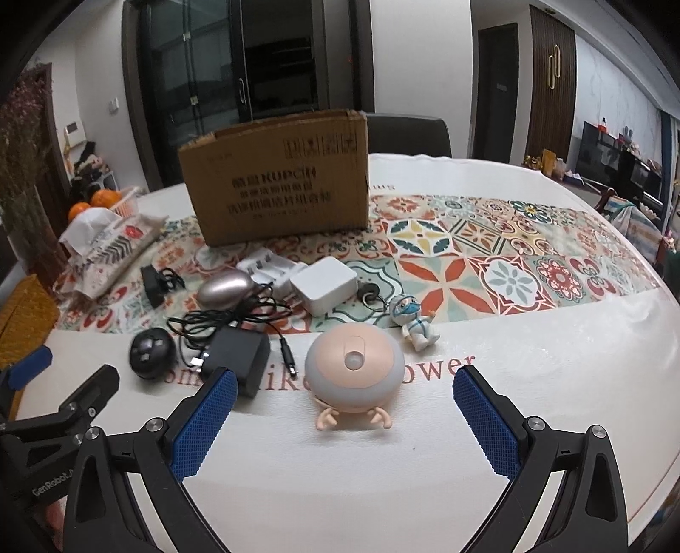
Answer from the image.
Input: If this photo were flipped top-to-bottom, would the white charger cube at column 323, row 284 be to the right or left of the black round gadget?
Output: right
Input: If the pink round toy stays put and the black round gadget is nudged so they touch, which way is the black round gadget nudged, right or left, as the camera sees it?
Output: right
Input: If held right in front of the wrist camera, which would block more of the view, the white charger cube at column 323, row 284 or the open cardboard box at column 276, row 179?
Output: the open cardboard box
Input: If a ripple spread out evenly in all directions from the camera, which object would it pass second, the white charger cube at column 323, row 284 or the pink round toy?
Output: the white charger cube
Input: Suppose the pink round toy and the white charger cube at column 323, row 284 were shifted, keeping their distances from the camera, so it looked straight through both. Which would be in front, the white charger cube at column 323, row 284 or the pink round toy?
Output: the pink round toy
